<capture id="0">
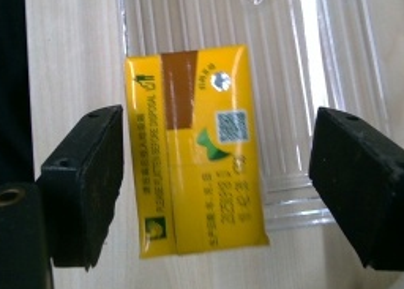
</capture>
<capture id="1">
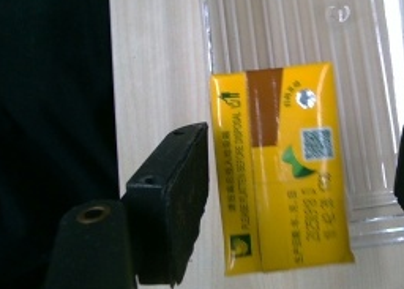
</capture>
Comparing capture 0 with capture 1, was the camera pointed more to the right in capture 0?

yes

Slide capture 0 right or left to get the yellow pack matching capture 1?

right

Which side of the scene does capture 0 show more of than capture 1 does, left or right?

right

